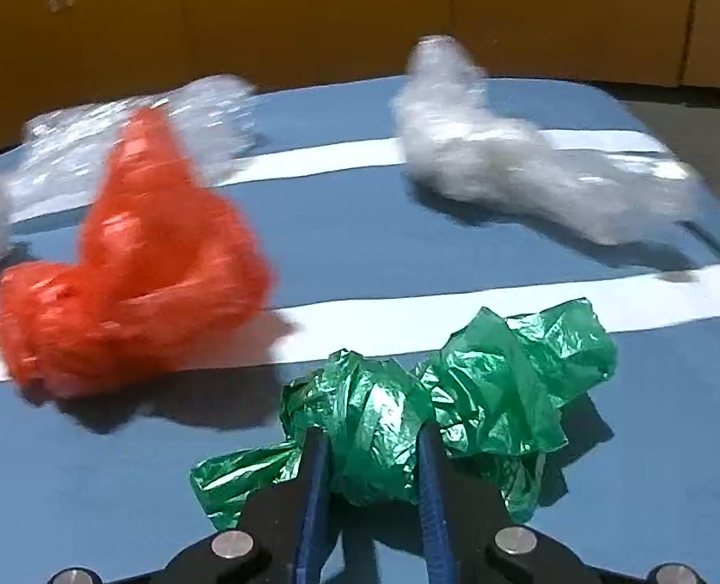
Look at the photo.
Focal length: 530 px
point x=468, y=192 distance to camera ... 228mm.
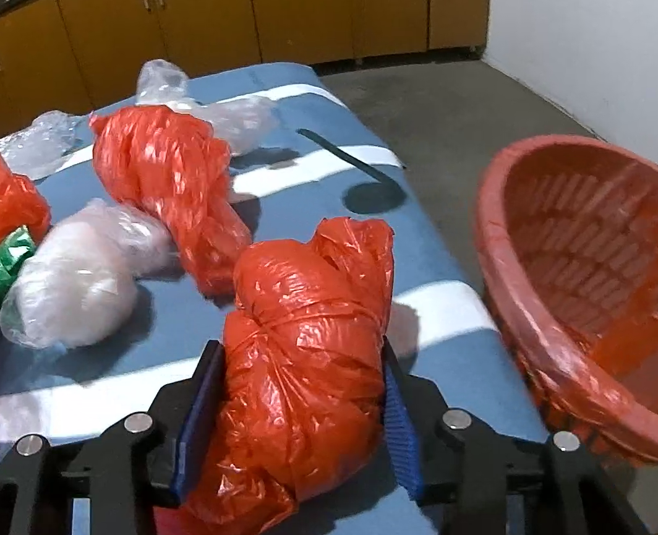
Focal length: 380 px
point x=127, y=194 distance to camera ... 176mm.
